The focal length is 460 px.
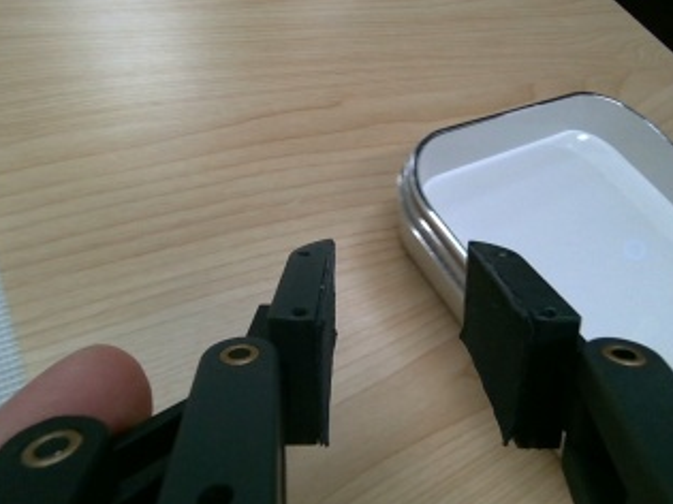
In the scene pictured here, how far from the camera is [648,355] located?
0.205ft

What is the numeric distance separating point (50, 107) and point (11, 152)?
23 mm

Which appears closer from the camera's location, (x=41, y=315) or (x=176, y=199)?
(x=41, y=315)

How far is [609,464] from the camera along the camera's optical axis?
0.203 ft

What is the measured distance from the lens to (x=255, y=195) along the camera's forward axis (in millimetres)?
168

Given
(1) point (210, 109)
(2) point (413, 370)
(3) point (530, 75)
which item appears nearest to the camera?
(2) point (413, 370)

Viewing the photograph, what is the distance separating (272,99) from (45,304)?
0.12m

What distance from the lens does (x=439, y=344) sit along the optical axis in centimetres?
15.5

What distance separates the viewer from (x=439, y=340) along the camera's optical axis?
0.16 m

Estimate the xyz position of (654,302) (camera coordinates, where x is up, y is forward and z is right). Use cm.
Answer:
(-2.1, 18.8, 13.5)

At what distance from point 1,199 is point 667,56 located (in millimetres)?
456

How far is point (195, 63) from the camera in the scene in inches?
7.82

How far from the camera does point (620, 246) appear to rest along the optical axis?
0.661 feet

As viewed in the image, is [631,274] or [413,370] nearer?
[413,370]

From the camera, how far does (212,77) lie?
19.6 cm

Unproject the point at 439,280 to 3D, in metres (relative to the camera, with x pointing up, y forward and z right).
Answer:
(-0.010, 0.155, 0.035)

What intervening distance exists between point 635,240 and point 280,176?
16.4cm

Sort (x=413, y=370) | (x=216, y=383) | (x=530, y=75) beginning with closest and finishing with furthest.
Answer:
(x=216, y=383), (x=413, y=370), (x=530, y=75)

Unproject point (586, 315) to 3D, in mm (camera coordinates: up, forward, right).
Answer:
(-25, 176, 98)

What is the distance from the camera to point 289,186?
0.572ft

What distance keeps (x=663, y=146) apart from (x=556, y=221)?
0.07 metres

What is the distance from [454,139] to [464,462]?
0.388 feet

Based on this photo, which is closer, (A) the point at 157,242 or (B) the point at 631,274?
(A) the point at 157,242
